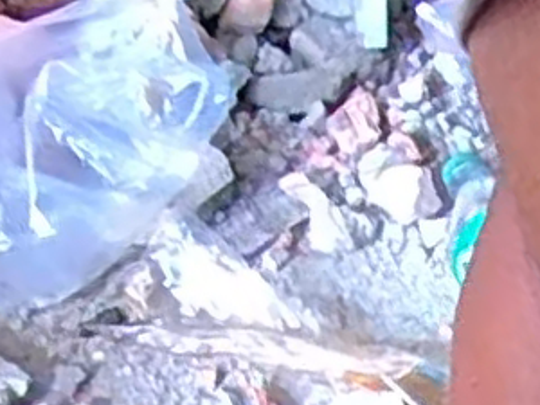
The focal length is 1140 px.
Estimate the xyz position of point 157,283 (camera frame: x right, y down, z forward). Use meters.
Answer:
(-0.067, 0.049, 0.692)

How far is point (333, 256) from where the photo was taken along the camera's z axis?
778 millimetres

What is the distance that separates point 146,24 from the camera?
731 millimetres

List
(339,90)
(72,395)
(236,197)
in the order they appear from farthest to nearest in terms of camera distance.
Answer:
1. (339,90)
2. (236,197)
3. (72,395)

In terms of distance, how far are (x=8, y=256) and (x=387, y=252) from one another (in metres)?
0.260

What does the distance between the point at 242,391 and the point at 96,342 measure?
8.9cm

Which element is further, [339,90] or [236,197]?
[339,90]

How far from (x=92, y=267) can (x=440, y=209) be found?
10.08 inches

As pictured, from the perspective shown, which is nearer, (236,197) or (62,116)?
(62,116)

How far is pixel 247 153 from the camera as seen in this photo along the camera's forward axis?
0.863 m

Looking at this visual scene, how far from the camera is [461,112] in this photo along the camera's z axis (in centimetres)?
95.7

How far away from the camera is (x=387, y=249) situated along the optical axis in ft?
2.596

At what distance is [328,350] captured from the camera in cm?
66.3

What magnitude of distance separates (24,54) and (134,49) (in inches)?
2.92

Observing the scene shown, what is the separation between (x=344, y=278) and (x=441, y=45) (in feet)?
1.087

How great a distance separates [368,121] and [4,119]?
0.314 metres

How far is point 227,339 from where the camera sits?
0.671 meters

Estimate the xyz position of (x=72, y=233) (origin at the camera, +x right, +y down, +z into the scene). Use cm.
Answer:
(-11.8, 1.8, 69.4)

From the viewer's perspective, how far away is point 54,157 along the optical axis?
2.313 ft

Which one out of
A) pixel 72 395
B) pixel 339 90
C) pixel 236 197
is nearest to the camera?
pixel 72 395

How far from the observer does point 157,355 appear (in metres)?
0.667

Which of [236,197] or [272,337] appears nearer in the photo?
[272,337]

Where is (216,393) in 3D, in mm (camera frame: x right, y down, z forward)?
(-30, 108, 650)
